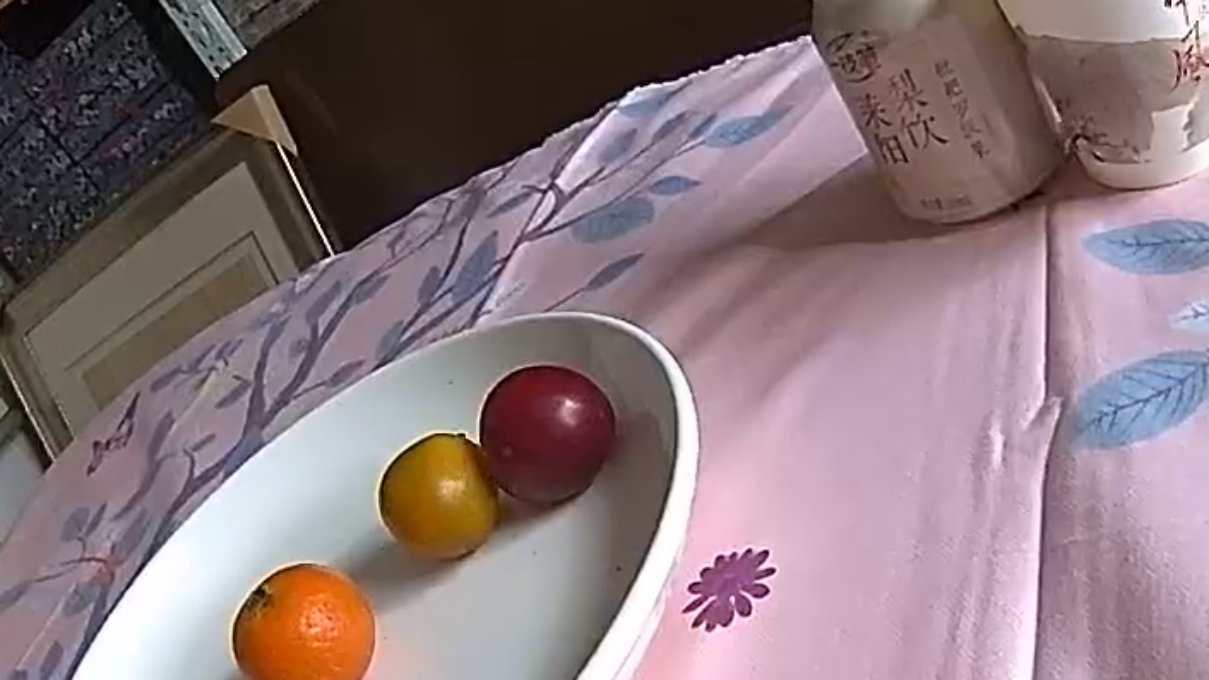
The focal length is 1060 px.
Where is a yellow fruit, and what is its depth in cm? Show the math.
Location: (439, 499)
Opposite edges: (415, 442), (458, 557)
Span in pixels = sqrt((458 - 415)^2 + (557 - 442)^2) = 123 px
Physical span: about 3.8 cm
Depth = focal length * physical span / span in pixels = 1060 * 3.8 / 123 = 32.7 cm
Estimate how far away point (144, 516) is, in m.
0.528
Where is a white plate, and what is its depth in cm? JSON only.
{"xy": [506, 646], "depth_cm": 28.4}
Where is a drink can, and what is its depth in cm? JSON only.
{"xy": [923, 59], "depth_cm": 29.7}
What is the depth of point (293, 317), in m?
0.610
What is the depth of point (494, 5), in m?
1.097
